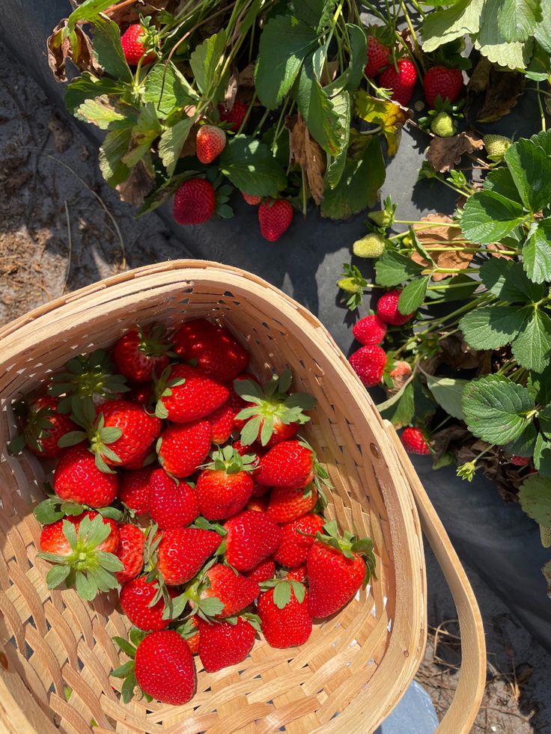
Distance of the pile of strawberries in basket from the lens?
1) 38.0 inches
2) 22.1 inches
2
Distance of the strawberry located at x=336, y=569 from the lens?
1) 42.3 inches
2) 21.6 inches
2
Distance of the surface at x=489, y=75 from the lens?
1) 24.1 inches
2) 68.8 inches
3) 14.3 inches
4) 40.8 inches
1
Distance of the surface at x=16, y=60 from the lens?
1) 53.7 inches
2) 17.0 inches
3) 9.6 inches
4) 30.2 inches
4
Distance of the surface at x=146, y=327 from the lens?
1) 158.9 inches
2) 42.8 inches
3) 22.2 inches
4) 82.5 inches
3
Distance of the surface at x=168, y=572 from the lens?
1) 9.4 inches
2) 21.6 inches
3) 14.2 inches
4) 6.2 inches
2
